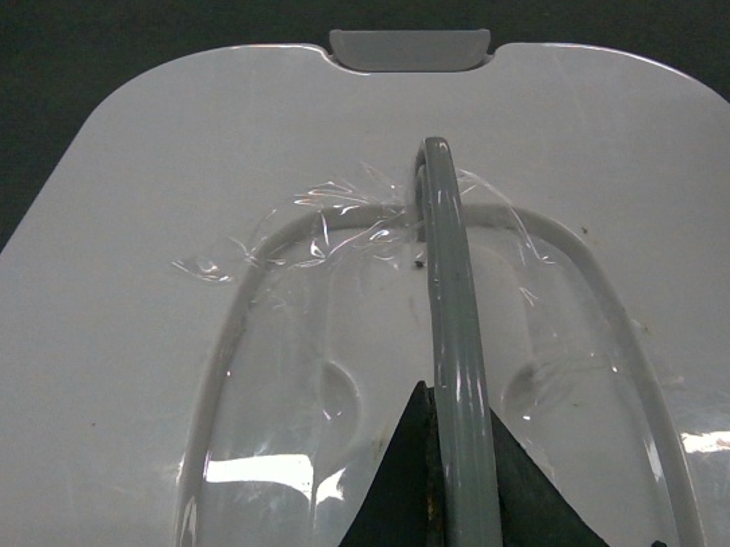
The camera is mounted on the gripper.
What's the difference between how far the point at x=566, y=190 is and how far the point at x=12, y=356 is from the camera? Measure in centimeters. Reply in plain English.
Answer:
Close to 3.0 cm.
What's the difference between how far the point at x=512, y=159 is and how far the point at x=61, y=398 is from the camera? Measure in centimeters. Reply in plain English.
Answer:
Close to 4.6 cm.
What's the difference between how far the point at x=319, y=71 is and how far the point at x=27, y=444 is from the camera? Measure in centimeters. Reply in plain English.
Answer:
Close to 8.6 cm.
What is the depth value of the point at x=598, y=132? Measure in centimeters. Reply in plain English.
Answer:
That's 17.7 cm.
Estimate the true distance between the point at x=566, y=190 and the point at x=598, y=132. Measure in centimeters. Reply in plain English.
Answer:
Estimated: 3.3 cm.
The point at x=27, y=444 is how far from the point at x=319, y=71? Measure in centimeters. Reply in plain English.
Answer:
Just about 15.0 cm.
